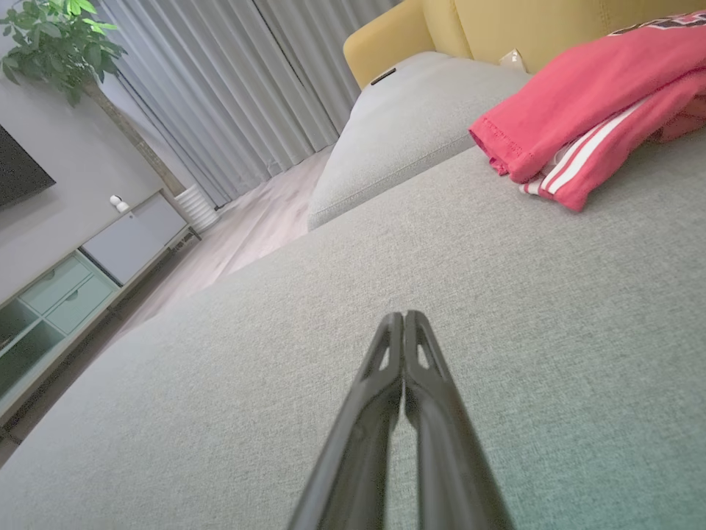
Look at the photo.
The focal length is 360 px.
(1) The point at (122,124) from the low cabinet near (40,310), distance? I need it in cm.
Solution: 195.4
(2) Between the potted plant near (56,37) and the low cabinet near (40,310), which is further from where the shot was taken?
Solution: potted plant
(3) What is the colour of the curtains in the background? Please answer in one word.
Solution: Grey
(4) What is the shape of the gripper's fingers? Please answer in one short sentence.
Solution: The fingers are long and taper towards their tips, with an elongated opening near each end.
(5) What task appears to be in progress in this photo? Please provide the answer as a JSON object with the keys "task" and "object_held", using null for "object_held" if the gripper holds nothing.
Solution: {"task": "possibly approaching the fabric item lying on the sofa to pick it up or tidy it", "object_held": null}
